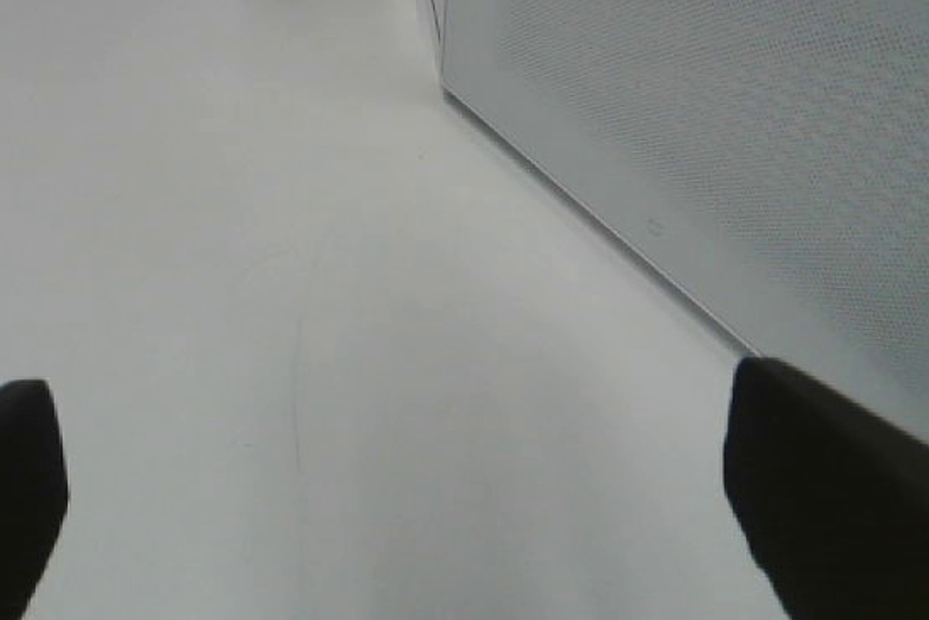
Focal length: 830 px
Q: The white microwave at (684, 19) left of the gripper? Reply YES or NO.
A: NO
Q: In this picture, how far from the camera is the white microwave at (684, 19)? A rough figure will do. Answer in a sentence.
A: It's about 14 inches away.
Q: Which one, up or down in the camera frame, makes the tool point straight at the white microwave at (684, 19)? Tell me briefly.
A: Should be up.
